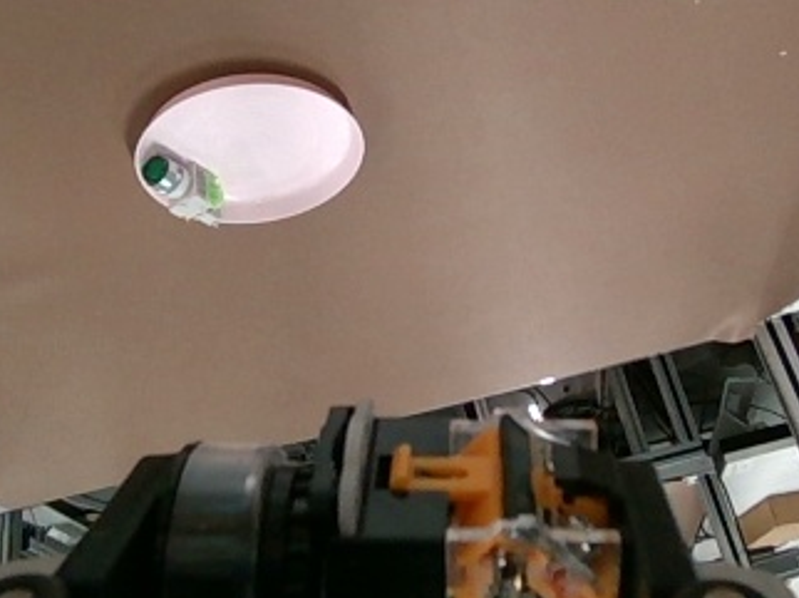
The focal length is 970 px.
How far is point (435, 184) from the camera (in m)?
0.899
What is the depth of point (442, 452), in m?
0.137
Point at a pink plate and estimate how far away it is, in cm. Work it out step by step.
Location: (276, 137)
Edge pixels: (137, 148), (363, 148)
Span in pixels = 363 - 137 = 226 px
Actual span: about 18.0 cm
Distance from the camera = focal length * actual span / span in pixels = 970 * 18.0 / 226 = 77.3 cm
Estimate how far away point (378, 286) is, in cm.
102.7
